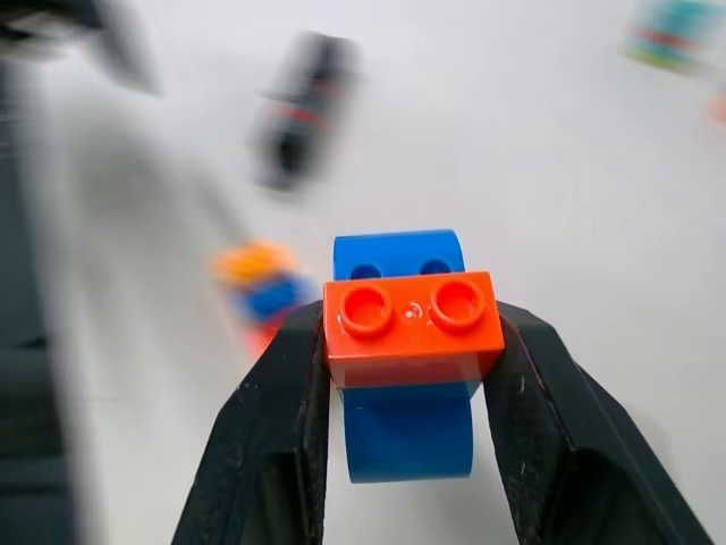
The spot at (x=258, y=177) has a depth from the camera of 0.313 metres.
The camera's distance to the spot at (x=429, y=474) is greater than its distance to the spot at (x=258, y=438) by 0.030 metres.
Of the spot at (x=295, y=140) and the spot at (x=289, y=394), the one nearer the lens is the spot at (x=289, y=394).
In camera coordinates, the spot at (x=284, y=170) has a depth of 0.317 metres.
From the viewpoint of this photo, the spot at (x=555, y=429) is 0.060 metres away.
The spot at (x=258, y=177) lies at a distance from the spot at (x=258, y=438) of about 0.273 metres.
